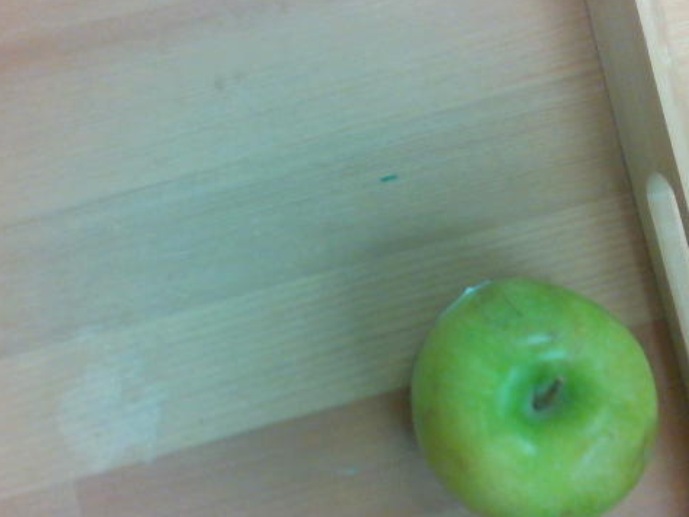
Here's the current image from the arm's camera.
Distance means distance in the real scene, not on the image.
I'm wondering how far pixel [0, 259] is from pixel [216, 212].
2.6 inches
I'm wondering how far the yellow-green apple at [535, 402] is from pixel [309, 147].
4.0 inches
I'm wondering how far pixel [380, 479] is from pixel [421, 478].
0.5 inches
